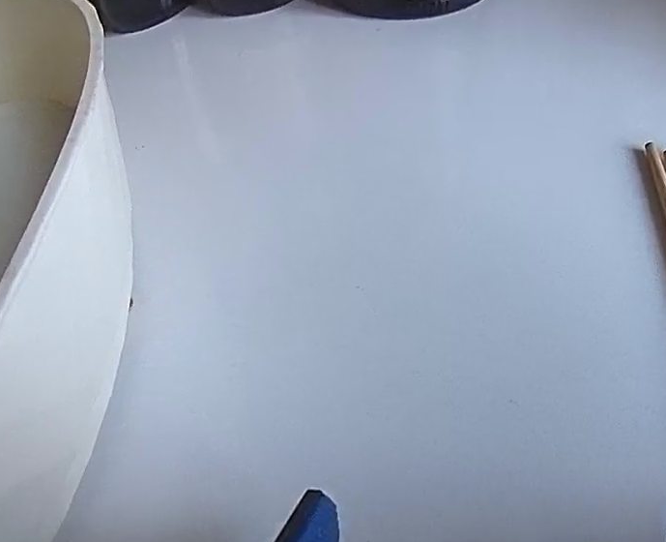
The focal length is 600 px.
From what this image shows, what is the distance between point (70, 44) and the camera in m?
0.211

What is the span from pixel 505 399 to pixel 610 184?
10.3 centimetres

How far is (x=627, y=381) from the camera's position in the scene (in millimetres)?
163

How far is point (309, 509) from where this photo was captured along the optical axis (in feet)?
0.359

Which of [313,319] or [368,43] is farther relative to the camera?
[368,43]

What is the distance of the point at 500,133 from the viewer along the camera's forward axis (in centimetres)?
23.5

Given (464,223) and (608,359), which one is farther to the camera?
(464,223)

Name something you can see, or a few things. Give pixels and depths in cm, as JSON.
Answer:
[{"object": "white plastic tub", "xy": [52, 301], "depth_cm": 12.9}]

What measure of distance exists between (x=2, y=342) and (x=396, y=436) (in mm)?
110

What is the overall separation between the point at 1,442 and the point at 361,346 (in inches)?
4.39

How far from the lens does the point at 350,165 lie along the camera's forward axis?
0.233 metres

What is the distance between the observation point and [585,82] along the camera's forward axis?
25.2 cm

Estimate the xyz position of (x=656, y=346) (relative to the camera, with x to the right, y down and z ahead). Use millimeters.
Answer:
(103, 23, 168)

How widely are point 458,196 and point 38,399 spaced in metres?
0.158

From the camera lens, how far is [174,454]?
6.82 inches

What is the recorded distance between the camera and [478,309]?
0.612ft

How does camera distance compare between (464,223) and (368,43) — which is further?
(368,43)

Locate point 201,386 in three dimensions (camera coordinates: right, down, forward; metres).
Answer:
(-0.043, 0.035, 0.185)
